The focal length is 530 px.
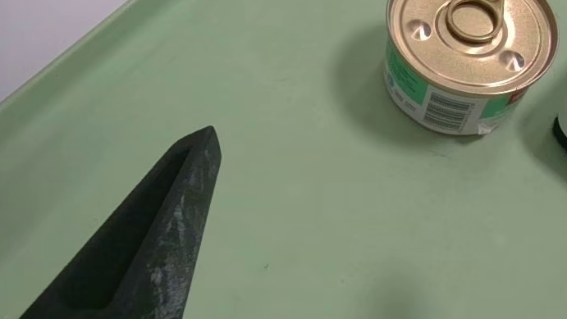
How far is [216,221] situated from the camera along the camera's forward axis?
202 mm

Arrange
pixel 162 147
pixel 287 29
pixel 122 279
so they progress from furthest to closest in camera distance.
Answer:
pixel 287 29
pixel 162 147
pixel 122 279

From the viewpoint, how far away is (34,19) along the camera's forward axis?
25.8 cm

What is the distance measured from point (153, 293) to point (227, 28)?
0.575ft

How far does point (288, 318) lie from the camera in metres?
0.183

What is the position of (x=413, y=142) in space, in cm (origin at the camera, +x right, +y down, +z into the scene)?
(5.3, -0.7, 21.0)

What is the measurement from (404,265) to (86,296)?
0.425ft

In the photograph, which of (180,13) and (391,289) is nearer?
(391,289)

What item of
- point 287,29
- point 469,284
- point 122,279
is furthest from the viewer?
point 287,29

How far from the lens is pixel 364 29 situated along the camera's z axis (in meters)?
0.238

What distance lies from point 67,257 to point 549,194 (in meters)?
0.180

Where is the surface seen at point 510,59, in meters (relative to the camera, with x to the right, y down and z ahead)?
(0.083, -0.037, 0.184)

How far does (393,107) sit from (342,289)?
0.261 ft

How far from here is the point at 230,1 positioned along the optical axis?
25.0 centimetres

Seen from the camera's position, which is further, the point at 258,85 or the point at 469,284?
the point at 258,85

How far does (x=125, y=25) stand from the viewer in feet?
0.786

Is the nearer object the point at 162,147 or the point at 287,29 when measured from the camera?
the point at 162,147

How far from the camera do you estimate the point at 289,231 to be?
0.648ft

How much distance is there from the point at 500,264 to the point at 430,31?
0.296 ft

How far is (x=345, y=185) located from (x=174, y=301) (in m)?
0.117

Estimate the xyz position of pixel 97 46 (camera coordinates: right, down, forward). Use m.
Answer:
(-0.075, -0.047, 0.235)

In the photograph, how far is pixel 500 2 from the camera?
0.194m

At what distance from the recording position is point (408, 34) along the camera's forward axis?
0.625 feet
